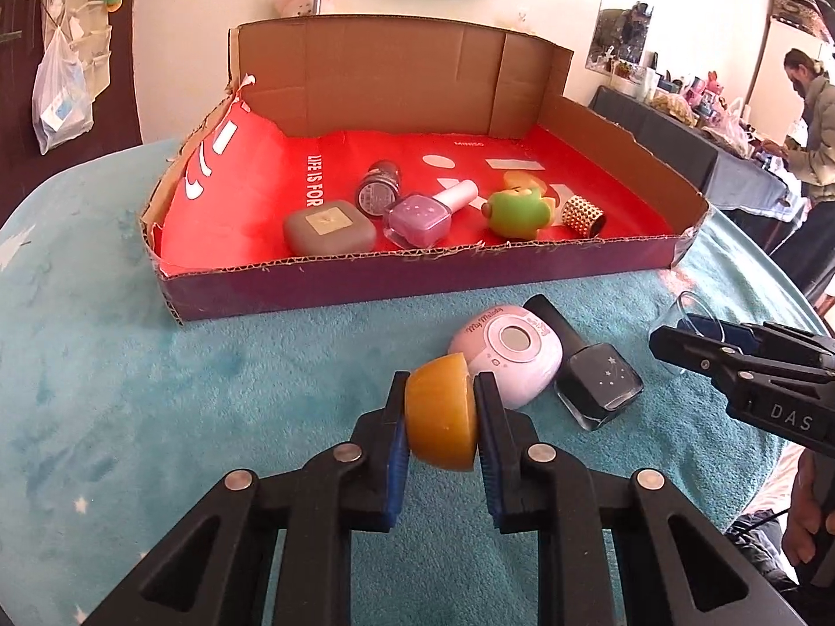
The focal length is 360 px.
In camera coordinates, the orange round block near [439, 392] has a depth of 9.6 centimeters.
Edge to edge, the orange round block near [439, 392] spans 1.9 centimeters.
